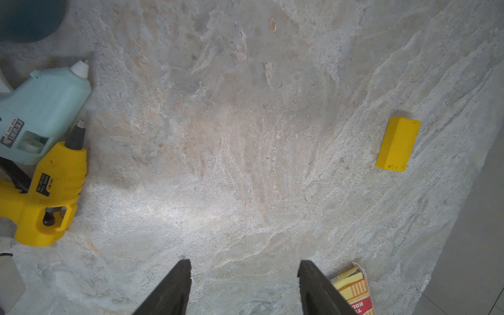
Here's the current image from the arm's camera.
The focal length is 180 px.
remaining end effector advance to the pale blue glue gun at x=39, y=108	0.102 m
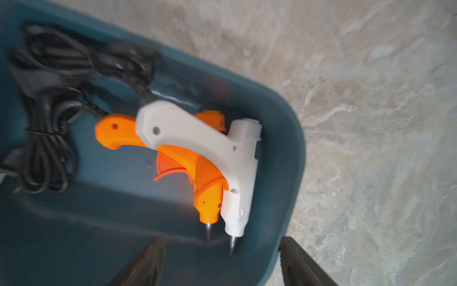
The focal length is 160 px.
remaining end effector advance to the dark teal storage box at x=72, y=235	0.039 m
